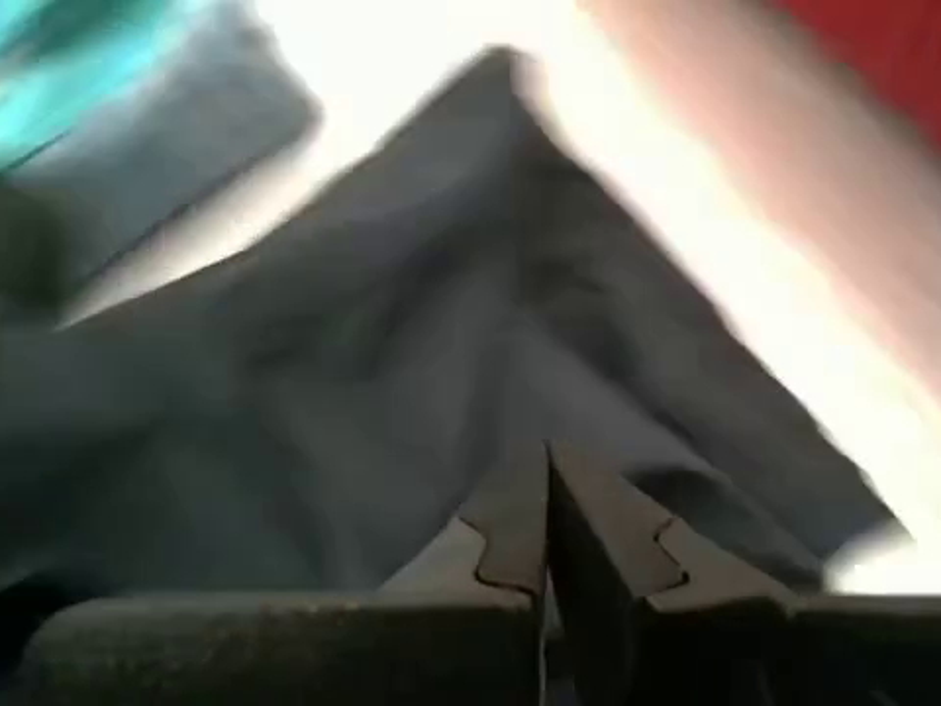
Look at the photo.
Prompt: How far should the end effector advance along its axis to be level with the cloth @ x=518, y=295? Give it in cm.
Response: 16.9 cm.

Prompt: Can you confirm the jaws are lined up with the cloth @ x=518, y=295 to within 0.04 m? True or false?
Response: True.

